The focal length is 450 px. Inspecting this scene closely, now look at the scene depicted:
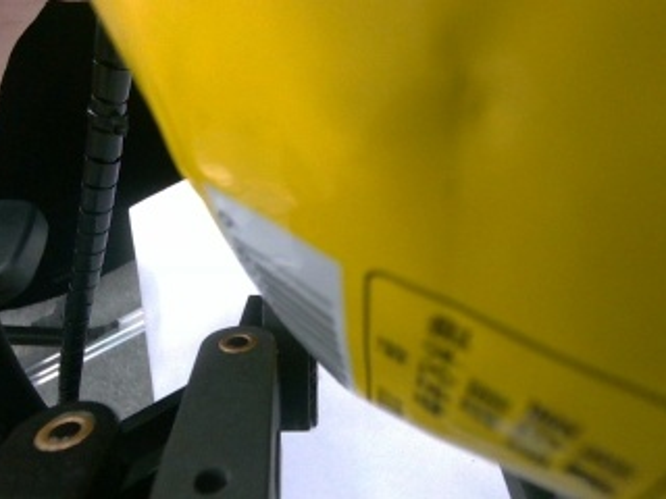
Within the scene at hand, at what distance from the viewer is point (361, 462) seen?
190 mm

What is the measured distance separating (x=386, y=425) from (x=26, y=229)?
0.706 ft

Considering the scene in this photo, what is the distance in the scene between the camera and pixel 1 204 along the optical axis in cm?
26.2

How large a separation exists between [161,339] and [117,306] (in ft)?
3.520

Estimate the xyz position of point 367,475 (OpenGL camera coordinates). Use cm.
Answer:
(1.4, -9.3, -18.6)

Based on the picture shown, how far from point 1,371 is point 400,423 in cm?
24.6

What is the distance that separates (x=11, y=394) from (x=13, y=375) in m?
0.014

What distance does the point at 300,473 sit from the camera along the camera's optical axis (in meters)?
0.194

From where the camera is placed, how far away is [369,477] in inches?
7.28

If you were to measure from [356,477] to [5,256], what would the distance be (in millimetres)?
203

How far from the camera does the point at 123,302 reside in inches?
48.67

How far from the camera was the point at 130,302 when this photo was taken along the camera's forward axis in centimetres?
123.0

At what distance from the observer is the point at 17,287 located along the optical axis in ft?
0.750

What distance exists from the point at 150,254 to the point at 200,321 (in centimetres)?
8.6

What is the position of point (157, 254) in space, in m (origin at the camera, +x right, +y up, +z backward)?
(-0.128, -0.004, -0.329)

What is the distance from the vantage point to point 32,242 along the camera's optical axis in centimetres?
24.2

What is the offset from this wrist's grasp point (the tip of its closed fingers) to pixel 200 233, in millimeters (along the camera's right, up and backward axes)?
(-105, 18, -217)

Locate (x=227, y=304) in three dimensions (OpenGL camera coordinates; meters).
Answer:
(-0.064, -0.034, -0.278)

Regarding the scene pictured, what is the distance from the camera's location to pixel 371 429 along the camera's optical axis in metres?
0.198
